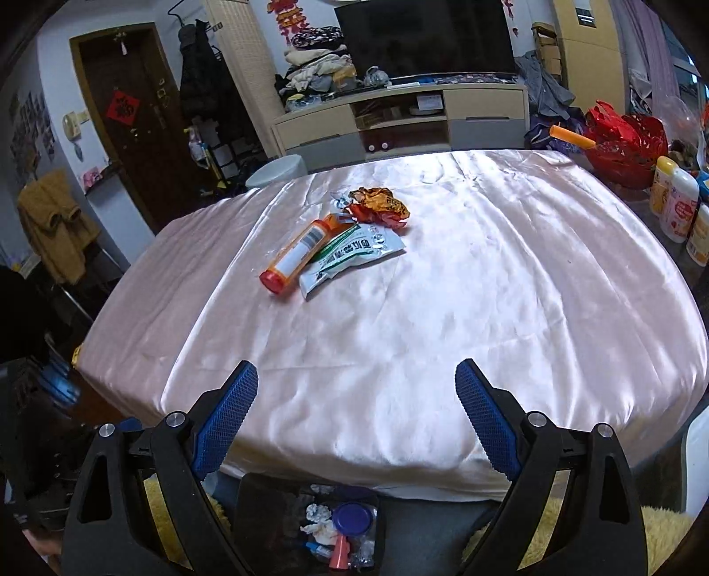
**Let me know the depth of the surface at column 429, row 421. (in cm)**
16.4 cm.

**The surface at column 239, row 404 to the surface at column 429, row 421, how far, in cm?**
12.7 cm.

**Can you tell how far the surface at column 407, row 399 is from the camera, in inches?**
7.1 in.

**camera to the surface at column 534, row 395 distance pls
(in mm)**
149 mm.

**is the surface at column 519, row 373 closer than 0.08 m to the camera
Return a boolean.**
False

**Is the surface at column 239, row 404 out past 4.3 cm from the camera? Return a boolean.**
True

